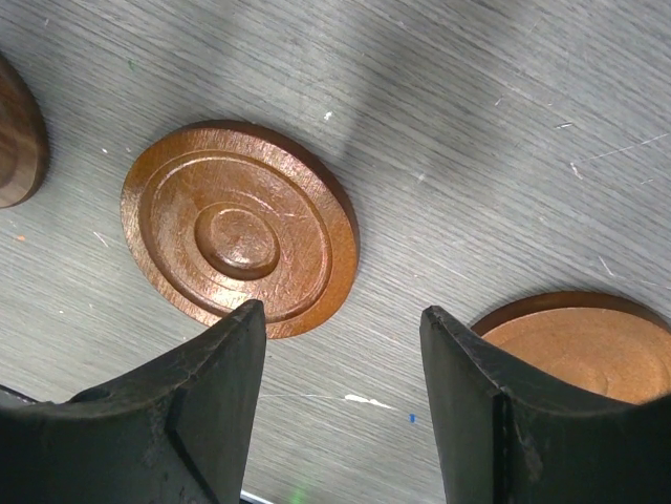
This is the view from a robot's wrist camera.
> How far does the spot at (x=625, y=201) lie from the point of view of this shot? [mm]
169 millimetres, roughly.
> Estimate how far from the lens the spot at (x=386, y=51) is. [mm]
It's roughly 158 millimetres from the lens.
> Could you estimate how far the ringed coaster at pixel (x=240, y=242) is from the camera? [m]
Looks like 0.209 metres.
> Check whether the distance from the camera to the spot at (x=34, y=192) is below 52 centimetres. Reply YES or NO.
YES
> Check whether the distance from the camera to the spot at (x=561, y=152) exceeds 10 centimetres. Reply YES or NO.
YES
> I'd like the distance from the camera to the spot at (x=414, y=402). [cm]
25.6 centimetres from the camera.
